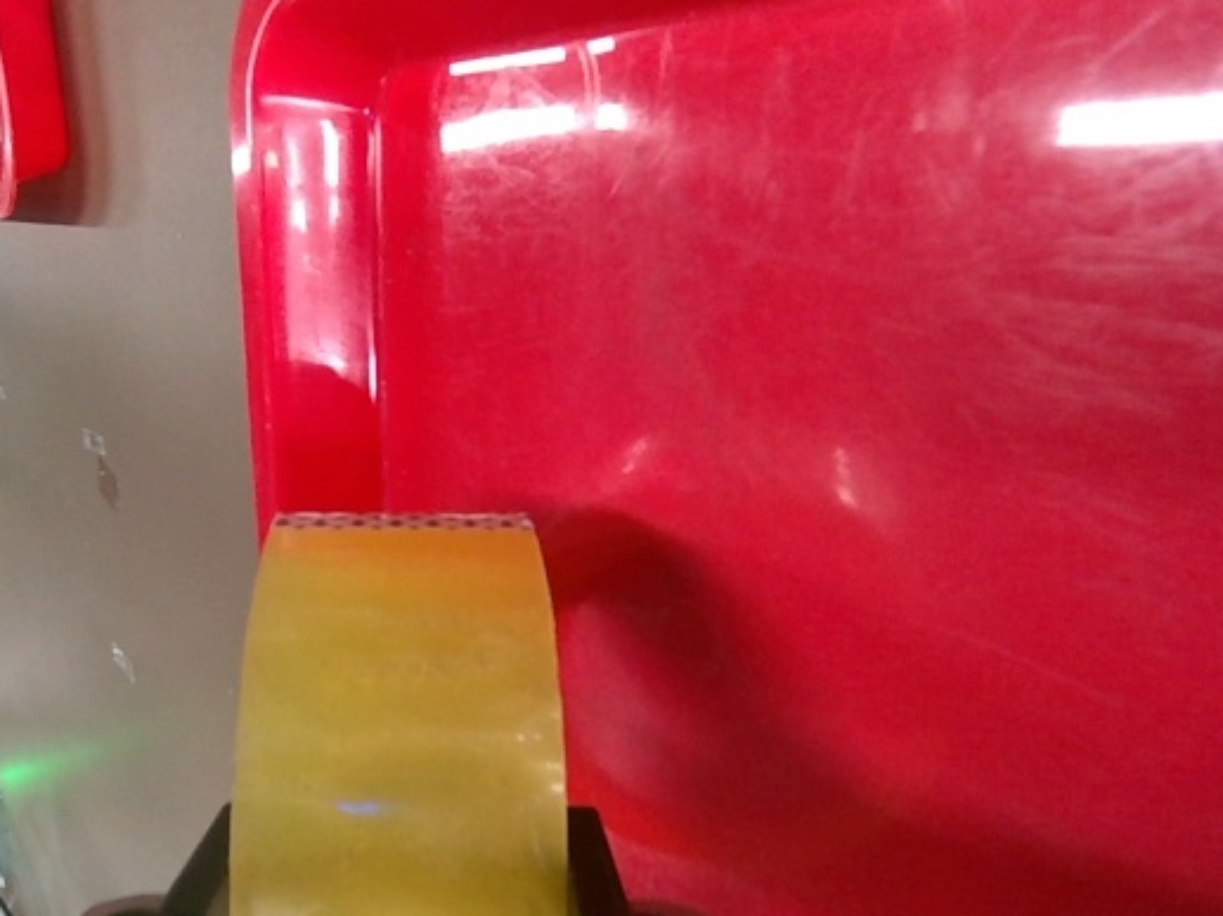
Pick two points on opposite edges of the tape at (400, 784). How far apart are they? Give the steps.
Actual size ≈ 4.8 cm
Edges: (235, 801), (564, 801)
Apparent size = 564 − 235 = 329 px
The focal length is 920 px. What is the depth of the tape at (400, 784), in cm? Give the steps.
Distance = focal length × actual size / apparent size = 920 × 4.8 / 329 = 13.4 cm
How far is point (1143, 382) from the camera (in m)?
0.12
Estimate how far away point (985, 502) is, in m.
0.13
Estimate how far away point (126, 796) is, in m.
0.59
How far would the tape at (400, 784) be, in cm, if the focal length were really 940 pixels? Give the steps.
Distance = focal length × actual size / apparent size = 940 × 4.8 / 329 = 13.7 cm
